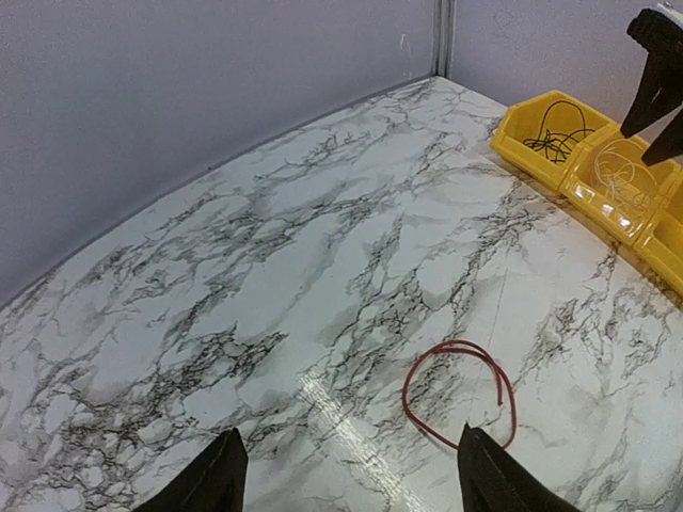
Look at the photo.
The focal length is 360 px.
1. By how much does the camera's distance to pixel (317, 173) exceed its distance to pixel (350, 340)?
16.3 cm
2. Check whether the distance from the camera to pixel (571, 479) exceeds 10 cm. Write 1 for yes and 0 for no.
1
3. How much distance separates the camera from pixel (95, 33)?
31.5 cm
4. How far off is pixel (414, 354) from whoever took this picture?
31.9 cm
5. Find the distance between pixel (557, 100) and the camera.
46.8 cm
6. Camera-to-pixel (558, 419) range?
26.2 cm
